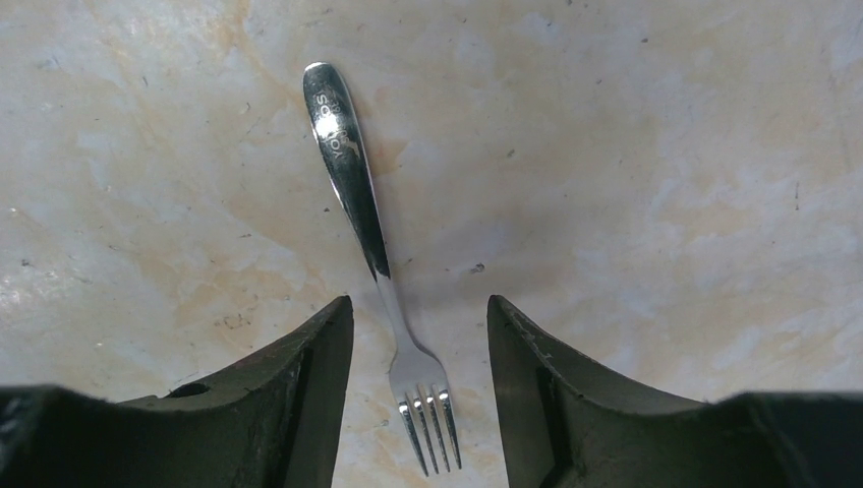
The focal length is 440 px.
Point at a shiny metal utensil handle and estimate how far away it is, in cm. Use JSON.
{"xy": [328, 104], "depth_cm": 13.5}
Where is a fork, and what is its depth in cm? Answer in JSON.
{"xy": [417, 375], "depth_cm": 18.4}
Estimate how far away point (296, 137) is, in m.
0.139
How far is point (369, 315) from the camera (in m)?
0.170
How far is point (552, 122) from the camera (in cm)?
14.6
